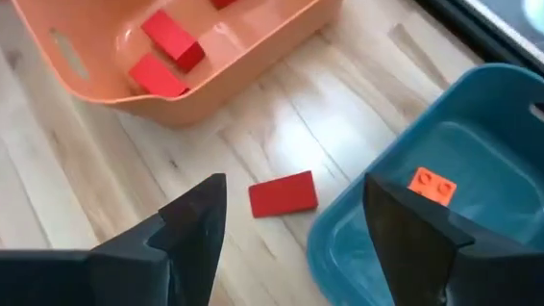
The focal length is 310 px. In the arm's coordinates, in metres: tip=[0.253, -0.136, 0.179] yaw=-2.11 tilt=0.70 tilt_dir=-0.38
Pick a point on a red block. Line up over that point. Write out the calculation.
Red block: pixel (284, 195)
Going straight down, the gripper lands at: (300, 220)
Error right in the image ≈ -0.012 m
Error up in the image ≈ 0.021 m
Image right, in the arm's axes = (cos(yaw), sin(yaw)) = (cos(-2.11), sin(-2.11)) = (-0.513, -0.858)
Image up, in the arm's axes = (-sin(yaw), cos(yaw)) = (0.858, -0.513)
Move = error right × image right + error up × image up = -0.012 × (-0.513, -0.858) + 0.021 × (0.858, -0.513) = (0.024, 0.000) m
Target = tip + move = (0.253, -0.136) + (0.024, 0.000) = (0.277, -0.136) m
Length of the move = √(0.024² + 0.000²) = 0.024 m
Lined up before the move (within 0.02 m)? 0.024 ≥ 0.02, so no
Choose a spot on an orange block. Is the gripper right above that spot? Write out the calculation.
Orange block: pixel (430, 185)
Going straight down, the gripper lands at: (300, 220)
Error right in the image ≈ 0.104 m
Error up in the image ≈ 0.024 m
Image right, in the arm's axes = (cos(yaw), sin(yaw)) = (cos(-2.11), sin(-2.11)) = (-0.513, -0.858)
Image up, in the arm's axes = (-sin(yaw), cos(yaw)) = (0.858, -0.513)
Move = error right × image right + error up × image up = 0.104 × (-0.513, -0.858) + 0.024 × (0.858, -0.513) = (-0.033, -0.102) m
Target = tip + move = (0.253, -0.136) + (-0.033, -0.102) = (0.220, -0.238) m
Length of the move = √((-0.033)² + (-0.102)²) = 0.107 m
Lined up (within 0.02 m)? 0.107 ≥ 0.02, so no
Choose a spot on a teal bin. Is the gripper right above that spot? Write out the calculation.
Teal bin: pixel (485, 138)
Going straight down, the gripper lands at: (300, 220)
Error right in the image ≈ 0.166 m
Error up in the image ≈ 0.068 m
Image right, in the arm's axes = (cos(yaw), sin(yaw)) = (cos(-2.11), sin(-2.11)) = (-0.513, -0.858)
Image up, in the arm's axes = (-sin(yaw), cos(yaw)) = (0.858, -0.513)
Move = error right × image right + error up × image up = 0.166 × (-0.513, -0.858) + 0.068 × (0.858, -0.513) = (-0.027, -0.177) m
Target = tip + move = (0.253, -0.136) + (-0.027, -0.177) = (0.226, -0.313) m
Length of the move = √((-0.027)² + (-0.177)²) = 0.179 m
Lined up (within 0.02 m)? 0.179 ≥ 0.02, so no
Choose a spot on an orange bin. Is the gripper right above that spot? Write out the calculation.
Orange bin: pixel (86, 1)
Going straight down, the gripper lands at: (300, 220)
Error right in the image ≈ -0.207 m
Error up in the image ≈ 0.215 m
Image right, in the arm's axes = (cos(yaw), sin(yaw)) = (cos(-2.11), sin(-2.11)) = (-0.513, -0.858)
Image up, in the arm's axes = (-sin(yaw), cos(yaw)) = (0.858, -0.513)
Move = error right × image right + error up × image up = -0.207 × (-0.513, -0.858) + 0.215 × (0.858, -0.513) = (0.291, 0.067) m
Target = tip + move = (0.253, -0.136) + (0.291, 0.067) = (0.544, -0.069) m
Length of the move = √(0.291² + 0.067²) = 0.299 m
Lined up (within 0.02 m)? 0.299 ≥ 0.02, so no
